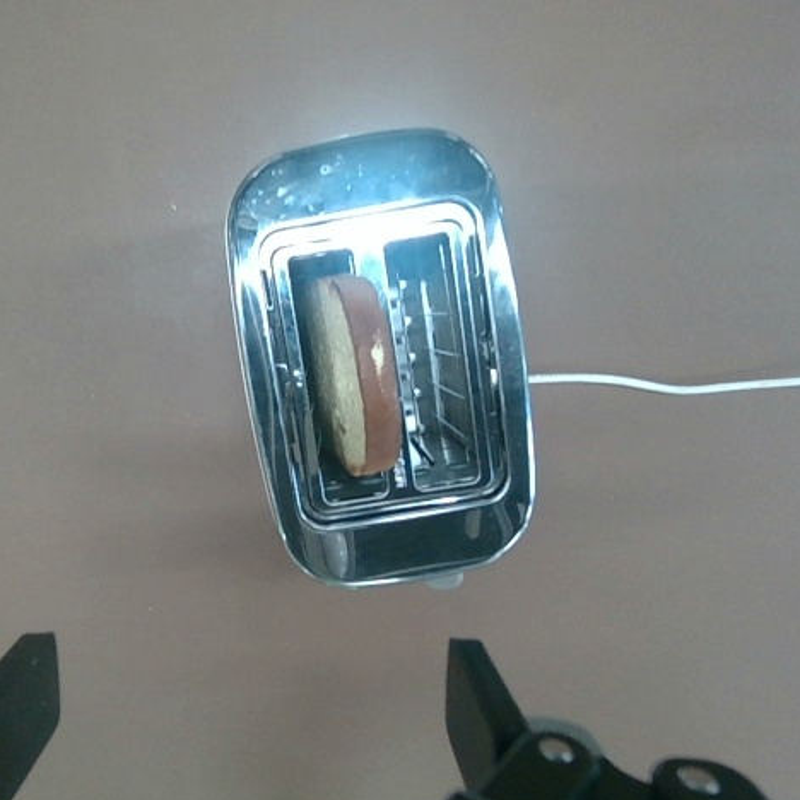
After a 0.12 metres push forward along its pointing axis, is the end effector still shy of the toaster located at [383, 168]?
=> yes
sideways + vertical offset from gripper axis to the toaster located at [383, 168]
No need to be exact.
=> It's 0.05 metres right and 0.17 metres up in the gripper's frame.
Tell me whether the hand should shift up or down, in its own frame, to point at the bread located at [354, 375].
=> In gripper coordinates, the vertical direction toward the bread located at [354, 375] is up.
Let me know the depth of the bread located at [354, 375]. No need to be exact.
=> 0.32 metres, roughly.
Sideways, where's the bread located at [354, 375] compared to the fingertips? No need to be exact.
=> Should be 0.04 metres right.
